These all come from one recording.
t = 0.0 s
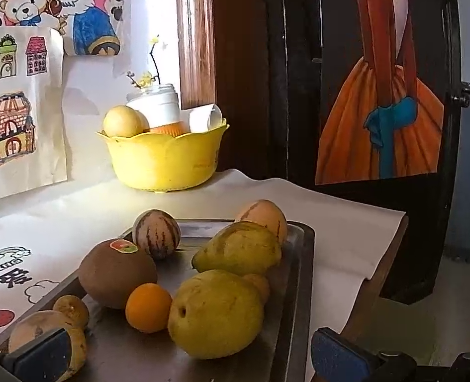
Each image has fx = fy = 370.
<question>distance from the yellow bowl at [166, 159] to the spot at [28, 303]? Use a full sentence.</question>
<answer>The yellow bowl at [166, 159] and the spot at [28, 303] sit about 298 mm from each other.</answer>
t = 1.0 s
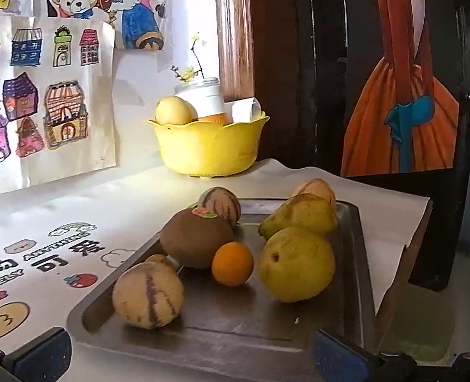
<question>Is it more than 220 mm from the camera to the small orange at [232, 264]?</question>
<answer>Yes.</answer>
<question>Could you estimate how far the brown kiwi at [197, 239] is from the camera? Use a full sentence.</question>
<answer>In this image, the depth of the brown kiwi at [197, 239] is roughly 305 mm.</answer>
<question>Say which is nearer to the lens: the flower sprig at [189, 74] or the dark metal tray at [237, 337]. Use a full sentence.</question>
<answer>Checking the flower sprig at [189, 74] against the dark metal tray at [237, 337], the one with less depth is the dark metal tray.</answer>
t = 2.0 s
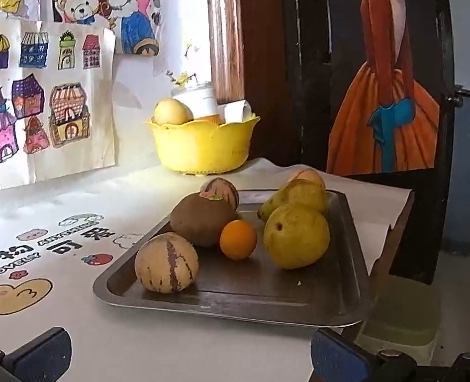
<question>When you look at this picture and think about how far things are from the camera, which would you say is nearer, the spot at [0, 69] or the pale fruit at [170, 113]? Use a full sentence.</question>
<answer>Comparing the spot at [0, 69] with the pale fruit at [170, 113], the nearer to the camera is the spot at [0, 69].</answer>
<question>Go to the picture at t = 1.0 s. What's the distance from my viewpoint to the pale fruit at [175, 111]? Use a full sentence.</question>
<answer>The distance from the camera to the pale fruit at [175, 111] is 556 mm.</answer>
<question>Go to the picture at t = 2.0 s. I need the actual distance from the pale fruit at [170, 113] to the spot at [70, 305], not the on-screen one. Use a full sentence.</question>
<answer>The pale fruit at [170, 113] and the spot at [70, 305] sit about 406 mm from each other.</answer>
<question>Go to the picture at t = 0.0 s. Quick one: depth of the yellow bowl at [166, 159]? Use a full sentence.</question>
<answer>Measured from the camera, the yellow bowl at [166, 159] is 524 mm away.</answer>
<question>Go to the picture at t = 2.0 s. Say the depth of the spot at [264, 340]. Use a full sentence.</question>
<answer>The distance from the camera to the spot at [264, 340] comes out to 215 mm.</answer>
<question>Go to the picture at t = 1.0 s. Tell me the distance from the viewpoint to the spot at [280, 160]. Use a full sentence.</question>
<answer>As far as I can tell, the spot at [280, 160] is 835 mm from the camera.</answer>
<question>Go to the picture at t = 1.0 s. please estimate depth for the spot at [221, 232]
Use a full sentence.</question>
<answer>The distance between the lens and the spot at [221, 232] is 312 mm.</answer>
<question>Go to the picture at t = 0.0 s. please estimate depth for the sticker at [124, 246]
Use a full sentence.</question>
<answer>The sticker at [124, 246] is at a depth of 271 mm.</answer>
